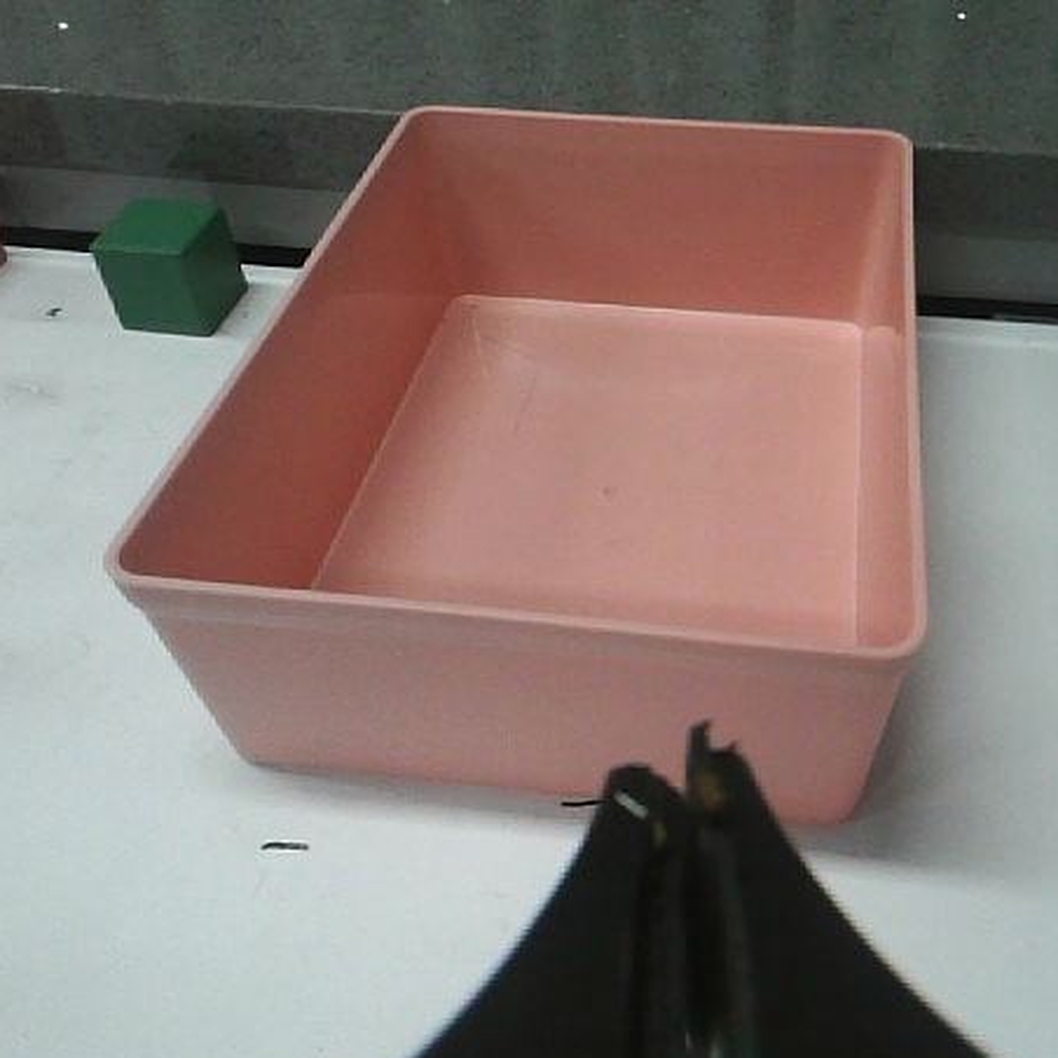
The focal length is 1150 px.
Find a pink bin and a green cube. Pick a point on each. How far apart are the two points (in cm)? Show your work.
Pink bin: pixel (544, 492), depth ≈ 50.4 cm
Green cube: pixel (165, 258), depth ≈ 56.3 cm
Gap in the image plane ≈ 22.2 cm
Depth gap = 56.3 - 50.4 = 5.9 cm
Distance = sqrt(gap in the image plane^2 + depth gap^2) = sqrt(22.2^2 + 5.9^2) = 23.0 cm
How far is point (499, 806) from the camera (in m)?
0.395
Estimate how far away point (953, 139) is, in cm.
54.6
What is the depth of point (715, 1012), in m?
0.085
